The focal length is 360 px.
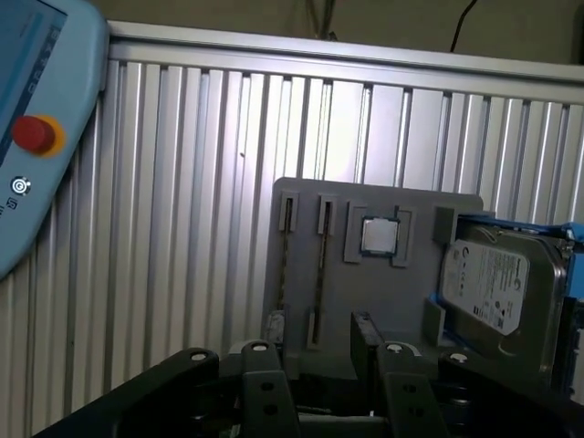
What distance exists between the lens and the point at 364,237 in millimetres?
343

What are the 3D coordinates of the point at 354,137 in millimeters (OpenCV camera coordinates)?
(60, -84, 352)

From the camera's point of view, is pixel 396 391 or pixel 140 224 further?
pixel 140 224

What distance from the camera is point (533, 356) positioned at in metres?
0.224

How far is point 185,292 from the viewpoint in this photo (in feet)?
1.199

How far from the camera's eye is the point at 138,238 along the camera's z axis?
36.0 cm

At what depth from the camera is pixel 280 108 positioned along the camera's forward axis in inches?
13.77

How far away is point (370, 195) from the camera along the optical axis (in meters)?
0.349

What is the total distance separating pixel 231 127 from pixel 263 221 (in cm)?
9.7

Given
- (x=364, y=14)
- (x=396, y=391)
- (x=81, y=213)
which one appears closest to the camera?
(x=396, y=391)

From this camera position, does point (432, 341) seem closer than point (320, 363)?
Yes

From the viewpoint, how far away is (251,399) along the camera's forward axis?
86 mm

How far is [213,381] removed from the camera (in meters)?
0.105

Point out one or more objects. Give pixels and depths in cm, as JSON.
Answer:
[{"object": "processor", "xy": [378, 238], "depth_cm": 34.2}, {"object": "ram", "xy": [321, 265], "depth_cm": 35.1}, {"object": "hard drive", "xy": [498, 282], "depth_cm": 26.3}, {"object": "grey holder tray", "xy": [341, 306], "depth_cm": 35.7}, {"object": "table", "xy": [182, 182], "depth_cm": 35.5}]

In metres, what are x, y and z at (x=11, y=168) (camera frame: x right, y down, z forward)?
(-0.252, -0.049, 0.320)

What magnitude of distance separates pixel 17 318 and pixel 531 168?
54.3 centimetres

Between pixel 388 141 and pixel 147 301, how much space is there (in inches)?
11.43

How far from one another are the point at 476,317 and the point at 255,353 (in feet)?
0.785
